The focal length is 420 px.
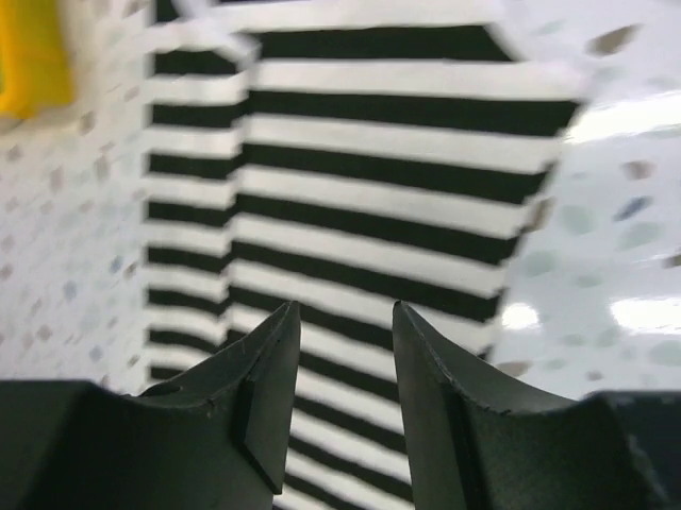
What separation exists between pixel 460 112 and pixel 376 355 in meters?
0.17

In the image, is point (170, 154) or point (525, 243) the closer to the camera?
point (525, 243)

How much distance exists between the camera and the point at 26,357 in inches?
19.43

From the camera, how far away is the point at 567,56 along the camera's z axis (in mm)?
209

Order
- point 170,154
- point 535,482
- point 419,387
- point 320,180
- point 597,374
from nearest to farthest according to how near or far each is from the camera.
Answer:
point 535,482
point 419,387
point 597,374
point 320,180
point 170,154

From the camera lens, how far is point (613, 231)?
0.22 metres

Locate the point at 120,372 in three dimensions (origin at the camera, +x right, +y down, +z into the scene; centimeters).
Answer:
(-23.1, 11.2, 41.9)

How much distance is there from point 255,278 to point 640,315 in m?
0.25

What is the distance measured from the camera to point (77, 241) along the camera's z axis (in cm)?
40.5

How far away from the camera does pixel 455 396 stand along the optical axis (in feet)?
0.22

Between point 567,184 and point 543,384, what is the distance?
11.7 cm

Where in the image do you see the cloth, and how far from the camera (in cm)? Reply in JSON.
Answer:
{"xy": [362, 159], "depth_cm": 26.5}

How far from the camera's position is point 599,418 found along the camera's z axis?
0.03 metres

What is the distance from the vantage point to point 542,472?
1.66 inches

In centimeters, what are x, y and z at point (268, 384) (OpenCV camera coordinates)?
(-1.7, 2.7, 9.1)

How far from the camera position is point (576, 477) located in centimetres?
3.6

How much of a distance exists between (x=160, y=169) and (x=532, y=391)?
339mm

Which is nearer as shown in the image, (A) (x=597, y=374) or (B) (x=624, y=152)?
(B) (x=624, y=152)
